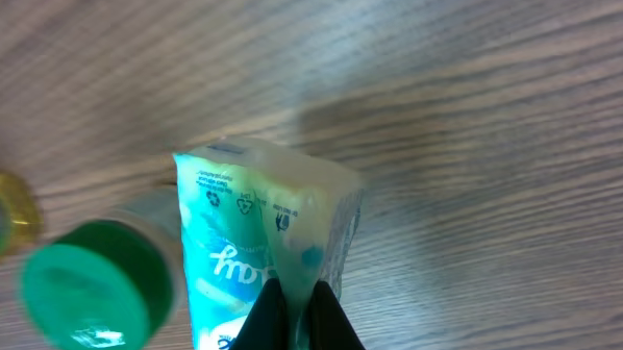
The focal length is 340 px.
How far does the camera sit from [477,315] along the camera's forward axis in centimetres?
21.0

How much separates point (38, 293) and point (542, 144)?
0.257 metres

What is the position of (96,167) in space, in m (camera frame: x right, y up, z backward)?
(-0.147, 0.005, -0.228)

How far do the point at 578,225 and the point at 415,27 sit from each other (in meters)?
0.139

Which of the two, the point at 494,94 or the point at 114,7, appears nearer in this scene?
the point at 494,94

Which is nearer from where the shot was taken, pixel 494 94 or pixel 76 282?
pixel 76 282

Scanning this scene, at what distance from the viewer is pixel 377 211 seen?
0.202 meters

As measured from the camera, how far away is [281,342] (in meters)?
0.072

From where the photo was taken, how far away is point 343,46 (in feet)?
0.584

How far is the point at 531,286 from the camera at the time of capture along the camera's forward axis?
19.9 cm

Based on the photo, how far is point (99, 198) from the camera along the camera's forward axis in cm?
23.5

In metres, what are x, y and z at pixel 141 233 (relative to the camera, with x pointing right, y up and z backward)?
(-0.082, -0.028, -0.161)

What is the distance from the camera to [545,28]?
0.160 metres

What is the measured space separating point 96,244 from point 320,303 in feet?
0.389

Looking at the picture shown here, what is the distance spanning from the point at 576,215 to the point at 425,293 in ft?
0.307

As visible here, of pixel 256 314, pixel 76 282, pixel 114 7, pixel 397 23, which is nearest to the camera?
pixel 256 314

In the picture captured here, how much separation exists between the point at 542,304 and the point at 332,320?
0.632ft

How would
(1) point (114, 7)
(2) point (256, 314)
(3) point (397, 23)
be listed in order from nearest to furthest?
(2) point (256, 314) → (3) point (397, 23) → (1) point (114, 7)

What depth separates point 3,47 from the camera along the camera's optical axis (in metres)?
0.213

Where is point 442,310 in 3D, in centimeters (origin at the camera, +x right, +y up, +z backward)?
(8.3, -8.6, -21.4)

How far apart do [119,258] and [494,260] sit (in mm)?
199

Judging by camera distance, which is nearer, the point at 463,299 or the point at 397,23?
the point at 397,23

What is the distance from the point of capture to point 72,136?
0.224 meters
